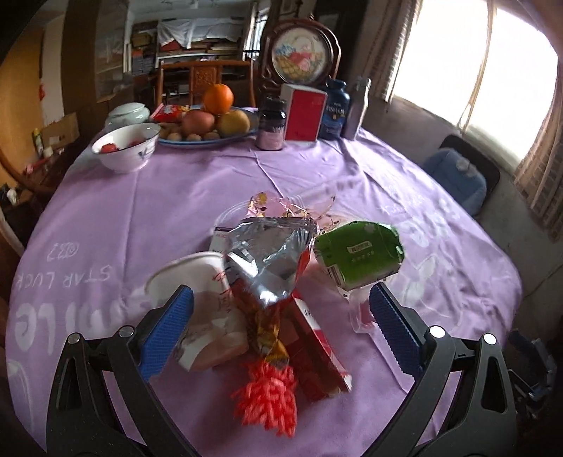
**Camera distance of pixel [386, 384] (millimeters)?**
Its depth is about 153 mm.

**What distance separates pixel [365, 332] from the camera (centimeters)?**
The depth is 19.7 cm.

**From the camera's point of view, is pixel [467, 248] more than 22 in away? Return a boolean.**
false

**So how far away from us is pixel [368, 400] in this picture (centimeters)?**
Approximately 14.1 cm.

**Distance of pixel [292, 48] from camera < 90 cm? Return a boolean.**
true

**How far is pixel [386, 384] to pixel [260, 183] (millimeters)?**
About 342 mm.

